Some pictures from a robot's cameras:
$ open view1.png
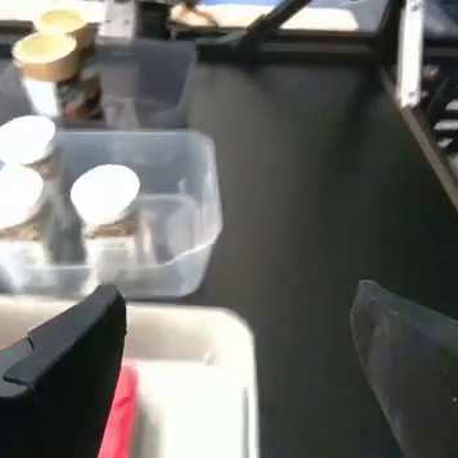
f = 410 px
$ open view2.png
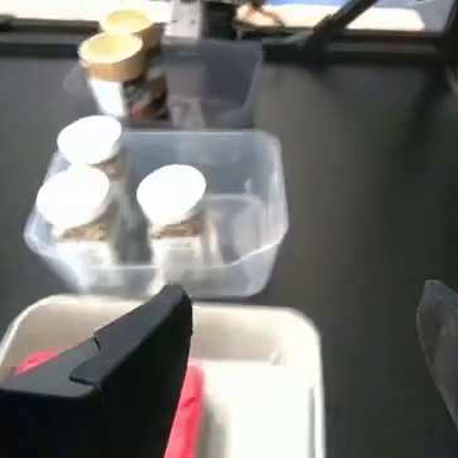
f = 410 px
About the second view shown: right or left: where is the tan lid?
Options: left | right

left

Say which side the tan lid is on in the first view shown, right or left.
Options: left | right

left

